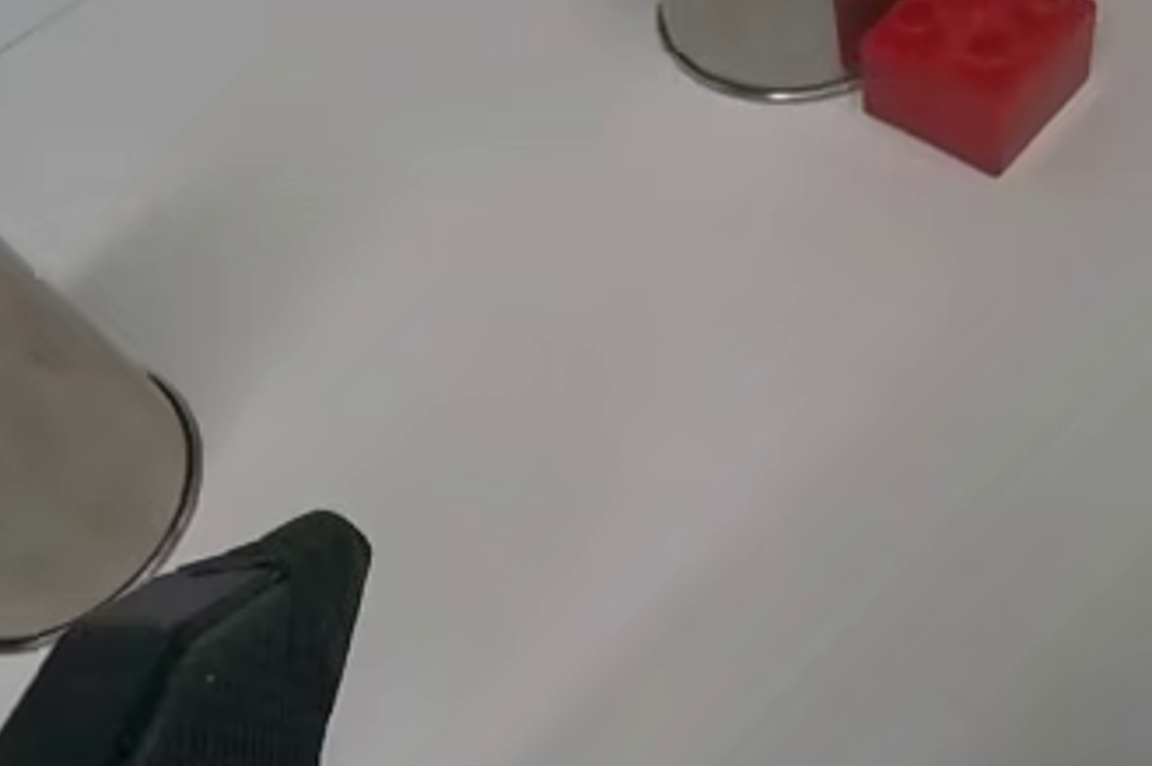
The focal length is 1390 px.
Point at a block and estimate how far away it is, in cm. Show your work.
Position in the image: (978, 57)
Edge pixels: (895, 11), (1066, 99)
Size in pixels = √((1066 - 895)² + (99 - 11)²) = 192 px
Real size ≈ 3.5 cm
Depth = focal length × real size / size in pixels = 1390 × 3.5 / 192 = 25.3 cm
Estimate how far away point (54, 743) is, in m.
0.066
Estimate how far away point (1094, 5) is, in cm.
24.6
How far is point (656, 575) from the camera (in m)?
0.222
